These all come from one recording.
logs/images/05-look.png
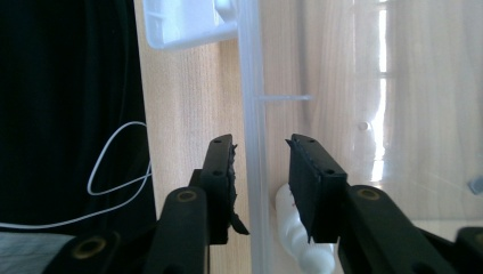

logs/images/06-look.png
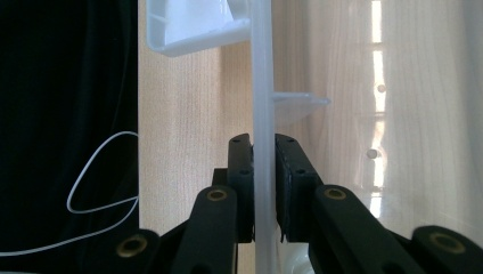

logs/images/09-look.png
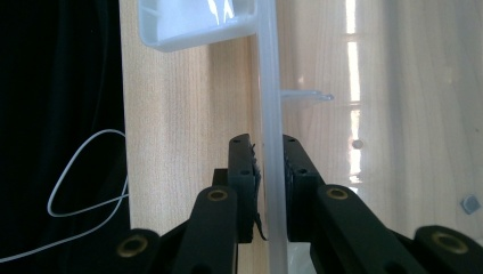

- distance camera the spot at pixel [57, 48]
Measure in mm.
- About 173 millimeters.
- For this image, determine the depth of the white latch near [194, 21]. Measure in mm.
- Its depth is about 93 millimeters.
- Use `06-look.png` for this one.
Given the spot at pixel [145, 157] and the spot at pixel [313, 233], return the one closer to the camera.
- The spot at pixel [313, 233] is in front.
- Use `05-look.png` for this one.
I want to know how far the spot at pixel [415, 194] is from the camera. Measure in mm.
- It's about 178 millimeters away.
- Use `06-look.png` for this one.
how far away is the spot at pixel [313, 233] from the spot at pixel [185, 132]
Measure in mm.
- That's roughly 122 millimeters.
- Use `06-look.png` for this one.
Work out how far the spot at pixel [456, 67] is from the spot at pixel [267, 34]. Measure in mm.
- Approximately 164 millimeters.
